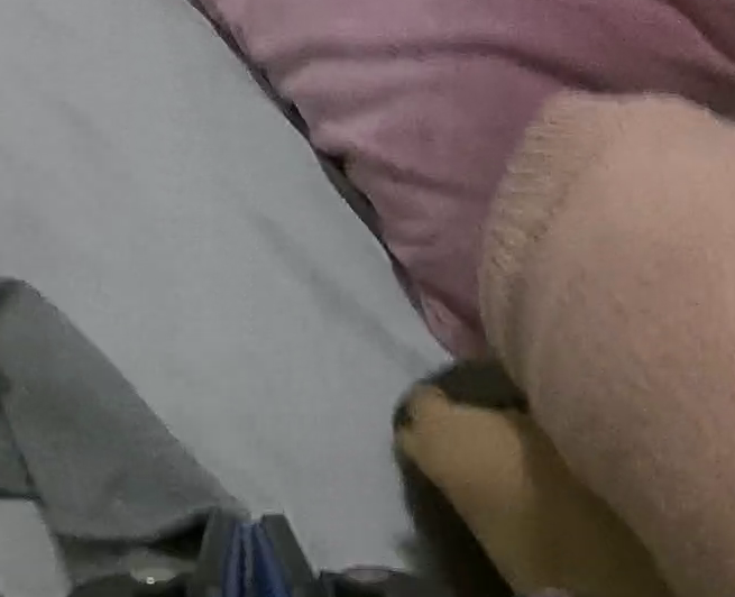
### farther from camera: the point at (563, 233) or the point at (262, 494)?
the point at (262, 494)

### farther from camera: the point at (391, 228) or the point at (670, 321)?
the point at (391, 228)

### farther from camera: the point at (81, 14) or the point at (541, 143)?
the point at (81, 14)

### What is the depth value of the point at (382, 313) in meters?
about 0.364 m

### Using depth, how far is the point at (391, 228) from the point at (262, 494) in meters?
about 0.170 m

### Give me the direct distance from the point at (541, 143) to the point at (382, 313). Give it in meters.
about 0.163 m

